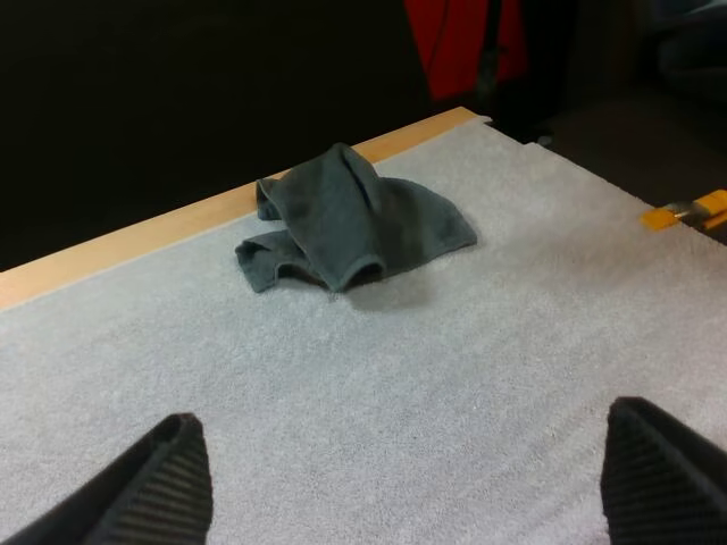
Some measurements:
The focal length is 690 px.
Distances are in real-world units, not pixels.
1. Measure the spot at 280,345 to the spot at 334,408, straight line.
About 3.3 inches, straight-line.
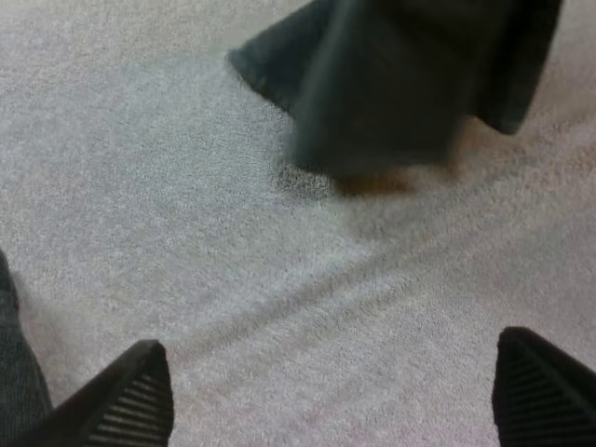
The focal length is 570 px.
2. Measure the spot at 176,218 to the spot at 472,423, straight line.
About 9.7 inches, straight-line.
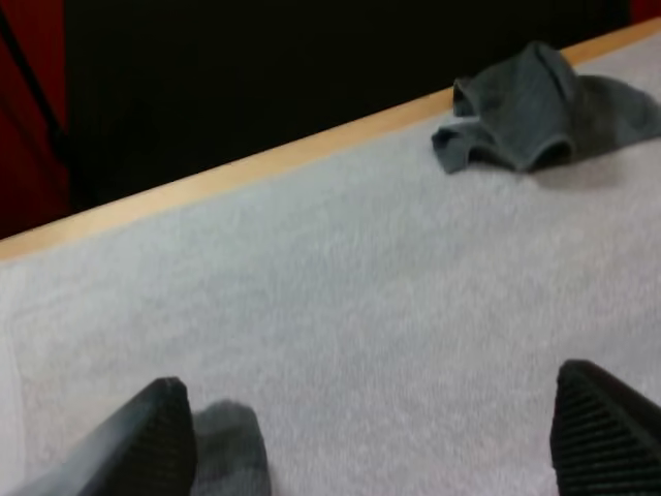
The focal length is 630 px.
3. Measure the spot at 394,420 to the spot at 567,151, straight line.
About 13.5 inches, straight-line.
